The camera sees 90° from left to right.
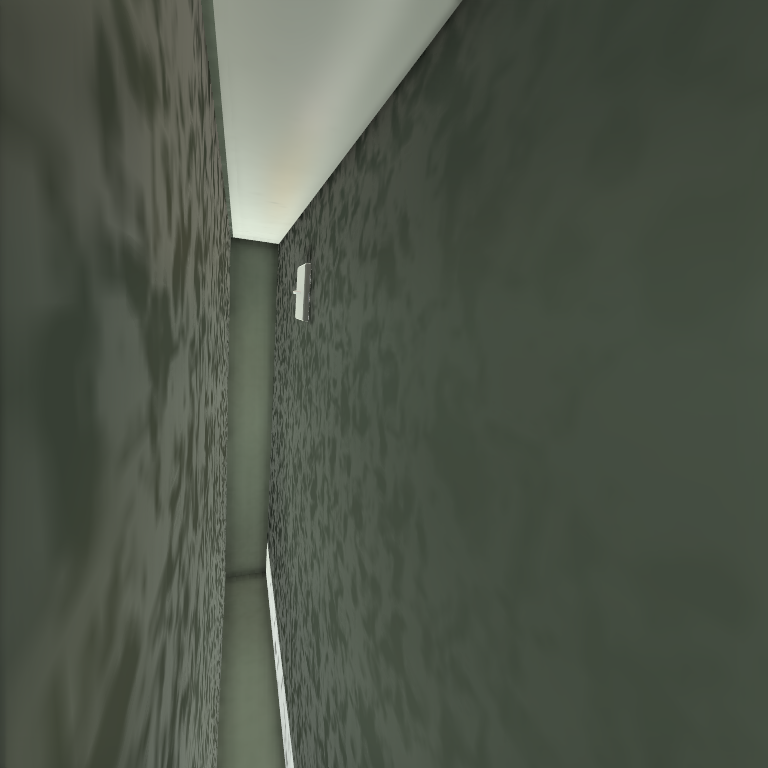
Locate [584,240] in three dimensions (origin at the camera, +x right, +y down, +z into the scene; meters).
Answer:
(0.062, -0.044, 0.117)

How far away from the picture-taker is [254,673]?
885mm

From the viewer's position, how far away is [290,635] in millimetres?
686

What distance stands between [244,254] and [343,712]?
3.210ft

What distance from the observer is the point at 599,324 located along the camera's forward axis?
0.112m

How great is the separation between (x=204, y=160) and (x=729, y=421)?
0.933 ft

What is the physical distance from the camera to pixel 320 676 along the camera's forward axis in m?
0.451

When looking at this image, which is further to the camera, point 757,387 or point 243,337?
point 243,337

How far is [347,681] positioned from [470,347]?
0.342 meters

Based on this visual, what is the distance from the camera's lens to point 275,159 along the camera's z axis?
1.369 ft

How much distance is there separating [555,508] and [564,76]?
0.142m

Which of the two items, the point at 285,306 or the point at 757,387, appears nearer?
the point at 757,387

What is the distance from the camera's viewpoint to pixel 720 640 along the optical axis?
3.26 inches

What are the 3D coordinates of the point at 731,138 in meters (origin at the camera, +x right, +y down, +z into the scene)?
(0.075, -0.053, 0.083)

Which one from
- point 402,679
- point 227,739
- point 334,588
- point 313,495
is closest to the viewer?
point 402,679

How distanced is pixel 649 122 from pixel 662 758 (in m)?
0.159

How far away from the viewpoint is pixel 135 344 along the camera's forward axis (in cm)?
8.6

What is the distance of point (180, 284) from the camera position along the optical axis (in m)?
0.150

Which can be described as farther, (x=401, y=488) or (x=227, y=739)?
(x=227, y=739)

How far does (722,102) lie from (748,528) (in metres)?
0.092

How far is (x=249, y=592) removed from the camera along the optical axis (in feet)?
3.701

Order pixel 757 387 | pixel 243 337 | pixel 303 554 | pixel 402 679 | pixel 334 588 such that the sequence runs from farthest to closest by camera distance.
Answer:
pixel 243 337, pixel 303 554, pixel 334 588, pixel 402 679, pixel 757 387

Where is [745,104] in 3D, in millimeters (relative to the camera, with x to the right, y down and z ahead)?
(76, -59, 80)
